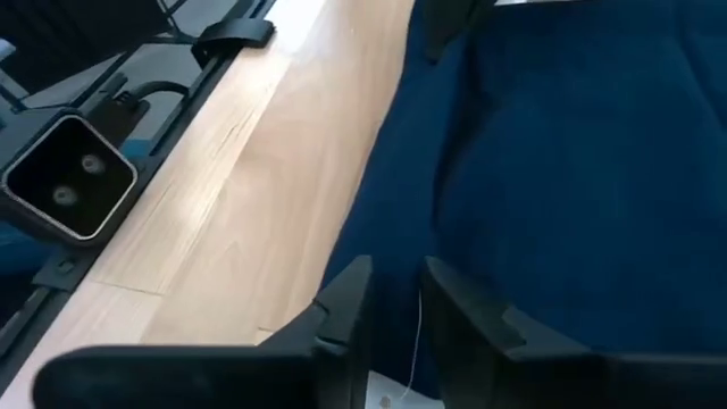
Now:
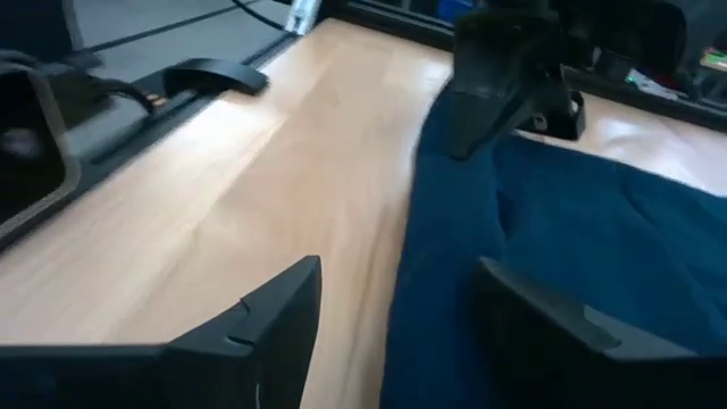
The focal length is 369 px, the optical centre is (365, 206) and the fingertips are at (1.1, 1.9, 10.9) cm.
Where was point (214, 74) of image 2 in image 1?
[227, 39]
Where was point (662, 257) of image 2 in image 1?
[690, 125]
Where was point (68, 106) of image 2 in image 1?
[116, 122]
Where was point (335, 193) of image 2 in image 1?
[328, 130]
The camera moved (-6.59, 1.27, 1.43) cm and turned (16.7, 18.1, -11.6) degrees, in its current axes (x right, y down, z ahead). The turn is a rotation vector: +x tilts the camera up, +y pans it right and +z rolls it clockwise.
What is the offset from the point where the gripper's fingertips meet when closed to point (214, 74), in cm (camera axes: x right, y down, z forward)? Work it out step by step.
Same point in image 1: (227, 39)
Lens distortion: small
With the camera's turn undone = (227, 39) rotated by (-16.7, -18.1, 11.6) degrees = (126, 103)
Parallax in x = 126 - 214 = -88 px
Pixels from centre = 126 - 365 = -239 px
Depth = (focal length * move right - pixels from centre * move ahead) / parallax = (369 * (-6.59) - (-239) * 1.43) / (-88) = (-2431.71 - (-341.77)) / (-88) = -2089.94 / (-88) = 23.7 cm
Right of the camera ≈ -9.9 cm
Down from the camera ≈ -8.6 cm
From the fingertips = (right, down, depth) - fingertips = (-9.9, -8.6, 23.7) - (1.1, 1.9, 10.9) = (-11.0, -10.5, 12.8) cm
Would the fingertips close on that exact spot? no
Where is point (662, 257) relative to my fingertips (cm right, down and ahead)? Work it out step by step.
Same point in image 1: (690, 125)
Lens distortion: small
With the camera's turn undone = (690, 125) rotated by (-16.7, -18.1, 11.6) degrees = (522, 283)
Parallax in x = 522 - 662 = -140 px
Pixels from centre = 522 - 365 = 157 px
Depth = (focal length * move right - pixels from centre * move ahead) / parallax = (369 * (-6.59) - 157 * 1.43) / (-140) = (-2431.71 - 224.51) / (-140) = -2656.22 / (-140) = 19.0 cm
Right of the camera ≈ 15.5 cm
Down from the camera ≈ 2.7 cm
From the fingertips = (right, down, depth) - fingertips = (15.5, 2.7, 19.0) - (1.1, 1.9, 10.9) = (14.4, 0.8, 8.1) cm
Would the fingertips close on that exact spot? no
